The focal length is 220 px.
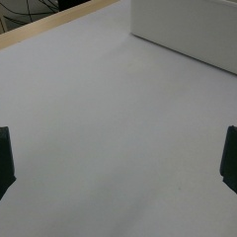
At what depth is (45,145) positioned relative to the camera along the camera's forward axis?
23.6cm

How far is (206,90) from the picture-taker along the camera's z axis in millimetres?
320

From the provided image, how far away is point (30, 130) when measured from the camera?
24.8 centimetres

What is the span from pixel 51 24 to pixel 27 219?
426 mm

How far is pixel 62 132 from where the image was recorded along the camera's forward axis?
250mm

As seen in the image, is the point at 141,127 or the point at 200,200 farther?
the point at 141,127

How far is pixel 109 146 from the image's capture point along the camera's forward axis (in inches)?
9.52

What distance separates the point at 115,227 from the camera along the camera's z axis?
0.607ft

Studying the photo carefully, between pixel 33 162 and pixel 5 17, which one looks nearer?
pixel 33 162

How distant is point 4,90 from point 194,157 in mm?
264

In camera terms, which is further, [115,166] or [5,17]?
[5,17]

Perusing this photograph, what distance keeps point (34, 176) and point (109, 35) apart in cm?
31.2

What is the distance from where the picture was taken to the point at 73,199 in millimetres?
198

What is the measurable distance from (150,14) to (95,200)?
307 millimetres

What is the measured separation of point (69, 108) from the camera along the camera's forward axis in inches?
10.97

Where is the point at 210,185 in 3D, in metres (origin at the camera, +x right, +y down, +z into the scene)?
(0.091, 0.066, 0.220)

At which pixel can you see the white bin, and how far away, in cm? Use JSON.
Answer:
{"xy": [227, 41], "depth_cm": 31.6}

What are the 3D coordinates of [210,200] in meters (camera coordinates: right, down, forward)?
(0.087, 0.077, 0.210)
